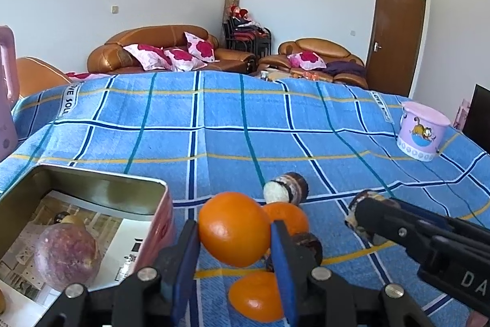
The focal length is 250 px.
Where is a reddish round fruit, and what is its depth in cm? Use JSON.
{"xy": [233, 224], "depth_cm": 11.0}
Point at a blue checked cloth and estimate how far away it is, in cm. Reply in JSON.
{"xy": [208, 133], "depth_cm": 34.8}
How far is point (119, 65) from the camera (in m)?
2.018
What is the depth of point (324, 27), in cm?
345.6
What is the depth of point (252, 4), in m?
3.737
